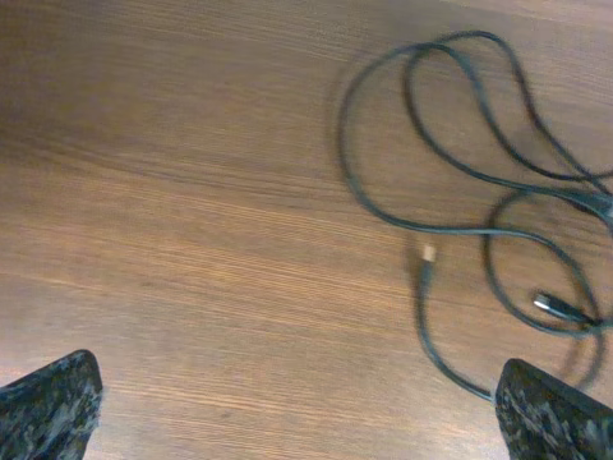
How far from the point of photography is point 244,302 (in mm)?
347

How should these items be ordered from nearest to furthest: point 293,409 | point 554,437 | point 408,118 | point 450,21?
point 554,437, point 293,409, point 408,118, point 450,21

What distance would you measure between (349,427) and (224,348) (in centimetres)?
11.7

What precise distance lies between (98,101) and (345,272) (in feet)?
0.931

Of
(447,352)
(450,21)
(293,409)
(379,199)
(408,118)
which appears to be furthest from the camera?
(450,21)

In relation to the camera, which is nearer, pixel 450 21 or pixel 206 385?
pixel 206 385

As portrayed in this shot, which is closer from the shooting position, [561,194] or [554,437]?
[554,437]

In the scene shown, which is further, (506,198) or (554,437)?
(506,198)

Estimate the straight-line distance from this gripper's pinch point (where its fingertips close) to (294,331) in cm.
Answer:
25.2

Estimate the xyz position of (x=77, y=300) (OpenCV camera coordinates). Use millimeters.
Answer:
(-188, 58, 338)

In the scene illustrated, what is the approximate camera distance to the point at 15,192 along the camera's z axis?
1.189 ft

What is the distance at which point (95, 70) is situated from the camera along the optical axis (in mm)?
404

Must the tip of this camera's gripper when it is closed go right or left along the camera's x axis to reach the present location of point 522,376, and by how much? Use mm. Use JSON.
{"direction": "right", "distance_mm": 46}

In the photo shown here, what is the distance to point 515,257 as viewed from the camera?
1.227ft

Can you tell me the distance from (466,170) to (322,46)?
0.195 meters

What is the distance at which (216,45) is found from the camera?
423 millimetres

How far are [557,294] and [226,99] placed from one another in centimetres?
35.5

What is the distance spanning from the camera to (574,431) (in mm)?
71

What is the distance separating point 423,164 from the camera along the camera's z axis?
1.301 ft

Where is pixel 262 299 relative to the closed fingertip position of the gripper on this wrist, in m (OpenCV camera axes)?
(-0.036, 0.024, 0.253)

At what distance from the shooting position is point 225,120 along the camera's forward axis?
15.63 inches

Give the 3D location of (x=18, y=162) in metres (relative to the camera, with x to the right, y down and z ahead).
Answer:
(-0.259, -0.060, 0.371)

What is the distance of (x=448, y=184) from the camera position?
0.392 meters

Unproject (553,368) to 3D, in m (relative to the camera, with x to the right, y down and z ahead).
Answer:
(0.209, 0.117, 0.346)

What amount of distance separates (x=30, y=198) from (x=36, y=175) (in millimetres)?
22

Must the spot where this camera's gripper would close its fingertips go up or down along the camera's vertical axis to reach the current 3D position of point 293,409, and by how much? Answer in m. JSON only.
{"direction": "down", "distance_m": 0.107}

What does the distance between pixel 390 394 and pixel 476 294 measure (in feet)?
0.378
